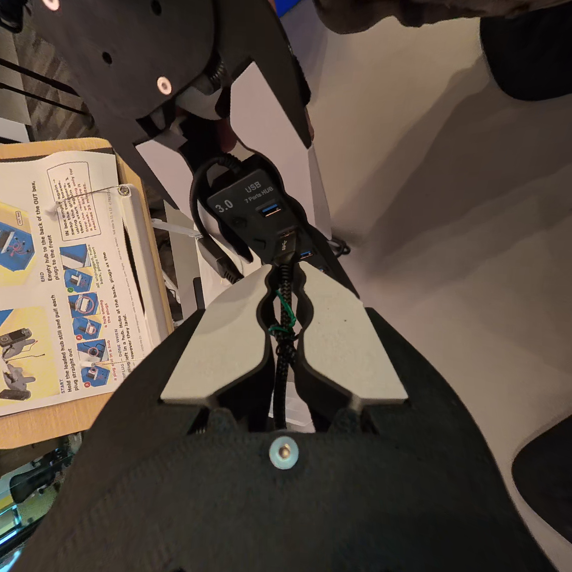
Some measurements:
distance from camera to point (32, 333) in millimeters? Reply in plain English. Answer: Point (32, 333) appears at a camera distance of 275 mm.
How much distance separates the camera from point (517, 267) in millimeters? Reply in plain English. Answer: The distance from the camera to point (517, 267) is 227 mm.
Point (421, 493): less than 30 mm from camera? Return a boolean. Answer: false
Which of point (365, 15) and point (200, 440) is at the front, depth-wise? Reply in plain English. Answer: Depth-wise, of point (365, 15) and point (200, 440), the nearer is point (200, 440).
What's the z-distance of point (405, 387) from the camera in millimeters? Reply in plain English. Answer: The range from the camera to point (405, 387) is 65 mm.
